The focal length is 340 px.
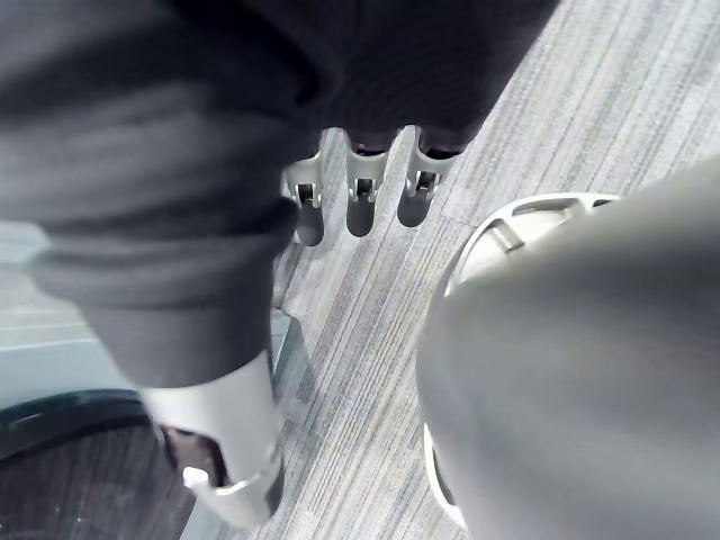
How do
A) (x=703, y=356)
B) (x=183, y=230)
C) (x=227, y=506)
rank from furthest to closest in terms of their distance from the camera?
(x=703, y=356) > (x=227, y=506) > (x=183, y=230)

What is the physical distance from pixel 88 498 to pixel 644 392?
1.418 feet

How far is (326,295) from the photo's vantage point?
0.641 m

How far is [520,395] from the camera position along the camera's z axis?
0.136 meters

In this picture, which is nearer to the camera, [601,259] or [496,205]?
[601,259]

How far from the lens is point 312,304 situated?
25.58 inches

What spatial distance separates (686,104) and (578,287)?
1.929ft

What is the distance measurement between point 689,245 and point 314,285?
57.3 cm

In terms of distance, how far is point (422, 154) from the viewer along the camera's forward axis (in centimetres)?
12.0

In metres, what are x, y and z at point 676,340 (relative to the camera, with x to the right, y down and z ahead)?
(0.095, 0.016, 0.098)

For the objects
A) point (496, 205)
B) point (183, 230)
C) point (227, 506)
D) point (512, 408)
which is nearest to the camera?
point (183, 230)

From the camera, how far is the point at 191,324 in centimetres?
5.2

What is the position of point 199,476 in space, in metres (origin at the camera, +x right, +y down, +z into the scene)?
(-0.028, 0.035, 0.063)

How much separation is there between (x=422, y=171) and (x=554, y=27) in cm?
62.1

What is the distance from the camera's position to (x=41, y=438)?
27.1cm

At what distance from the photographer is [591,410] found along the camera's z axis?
111mm

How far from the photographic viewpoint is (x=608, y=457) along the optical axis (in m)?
0.103

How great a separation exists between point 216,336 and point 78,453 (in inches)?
14.15

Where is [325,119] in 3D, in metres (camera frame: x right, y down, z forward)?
(-0.004, -0.030, 0.061)

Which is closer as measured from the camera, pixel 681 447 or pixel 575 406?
pixel 681 447

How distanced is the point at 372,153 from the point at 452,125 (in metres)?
0.051

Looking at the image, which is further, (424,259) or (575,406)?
(424,259)

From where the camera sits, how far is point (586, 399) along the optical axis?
11.3 cm
